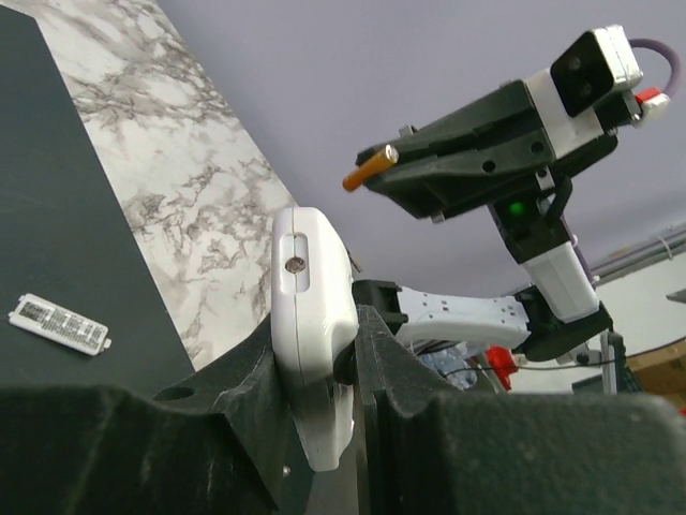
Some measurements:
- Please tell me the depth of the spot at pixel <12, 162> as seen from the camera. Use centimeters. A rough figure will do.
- Approximately 31 centimeters
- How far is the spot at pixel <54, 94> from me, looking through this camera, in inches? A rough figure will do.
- Approximately 14 inches
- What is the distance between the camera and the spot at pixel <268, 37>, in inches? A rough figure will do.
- Approximately 28 inches
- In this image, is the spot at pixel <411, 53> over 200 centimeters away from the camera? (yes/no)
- No
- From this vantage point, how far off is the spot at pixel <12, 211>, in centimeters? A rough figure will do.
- Approximately 29 centimeters
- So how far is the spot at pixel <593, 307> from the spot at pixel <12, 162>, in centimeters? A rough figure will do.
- Approximately 60 centimeters
